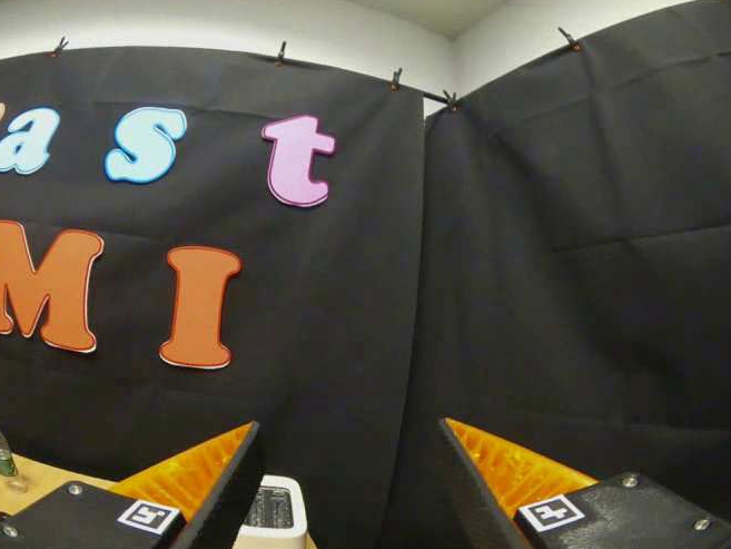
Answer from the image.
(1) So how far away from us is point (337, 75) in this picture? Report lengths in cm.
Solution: Looking through the camera, point (337, 75) is about 89.1 cm away.
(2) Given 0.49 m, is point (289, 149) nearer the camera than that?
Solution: no
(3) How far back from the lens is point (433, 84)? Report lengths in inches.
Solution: From the viewpoint of this photo, point (433, 84) is 66.5 in away.
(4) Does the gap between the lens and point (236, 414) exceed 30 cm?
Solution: yes
